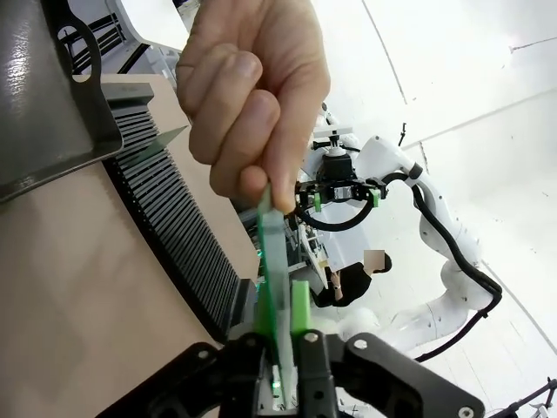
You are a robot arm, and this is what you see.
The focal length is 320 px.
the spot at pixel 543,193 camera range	355.2 cm
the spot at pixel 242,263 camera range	78.2 cm
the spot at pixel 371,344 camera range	10.1 cm
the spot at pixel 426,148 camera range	402.7 cm
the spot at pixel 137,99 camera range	47.7 cm
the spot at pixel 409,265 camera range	381.4 cm
